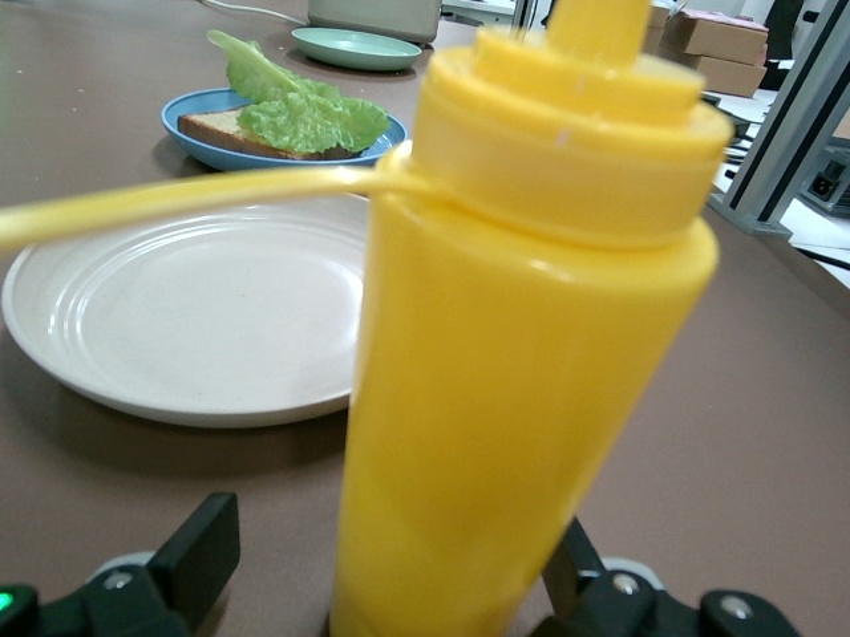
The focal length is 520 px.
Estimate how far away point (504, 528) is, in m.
0.093
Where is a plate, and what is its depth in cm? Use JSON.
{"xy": [217, 319], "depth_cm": 23.6}
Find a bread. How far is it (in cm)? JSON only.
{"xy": [217, 129], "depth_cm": 38.8}
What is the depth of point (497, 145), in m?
0.063
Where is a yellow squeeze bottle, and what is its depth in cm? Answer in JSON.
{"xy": [529, 297], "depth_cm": 6.7}
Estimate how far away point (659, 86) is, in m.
0.060
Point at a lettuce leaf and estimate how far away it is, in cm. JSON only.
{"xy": [299, 113], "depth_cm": 39.7}
